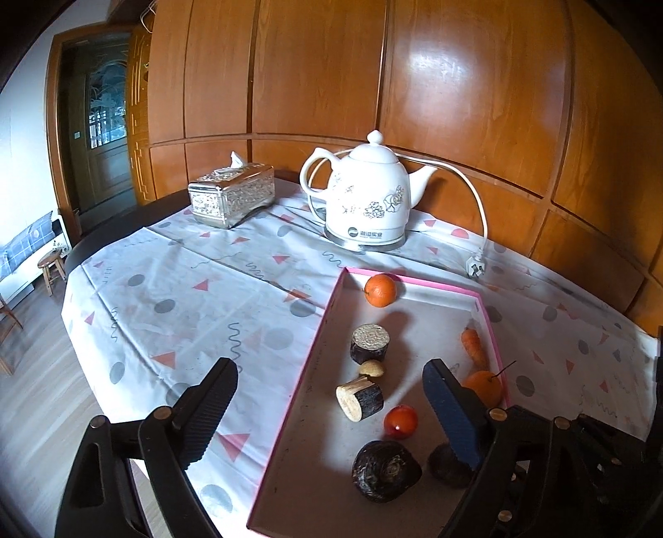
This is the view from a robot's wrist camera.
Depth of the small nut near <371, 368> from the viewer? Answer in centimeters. 20.4 centimeters
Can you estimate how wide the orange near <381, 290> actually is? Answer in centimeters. 4.1 centimeters
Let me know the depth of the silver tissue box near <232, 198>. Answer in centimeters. 44.5 centimeters
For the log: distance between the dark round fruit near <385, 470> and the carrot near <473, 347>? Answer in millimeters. 172 millimeters
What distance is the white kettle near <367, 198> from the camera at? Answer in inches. 14.6 inches
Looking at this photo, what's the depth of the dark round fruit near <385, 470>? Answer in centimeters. 13.4 centimeters
